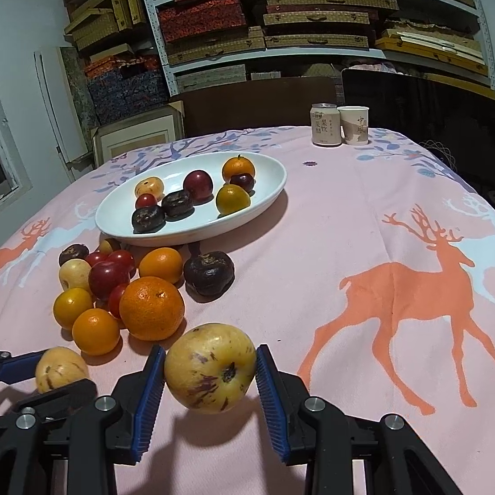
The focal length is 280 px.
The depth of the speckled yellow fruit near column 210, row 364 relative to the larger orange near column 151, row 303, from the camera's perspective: closer.
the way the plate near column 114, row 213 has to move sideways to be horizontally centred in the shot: right.
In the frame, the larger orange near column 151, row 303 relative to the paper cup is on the left.
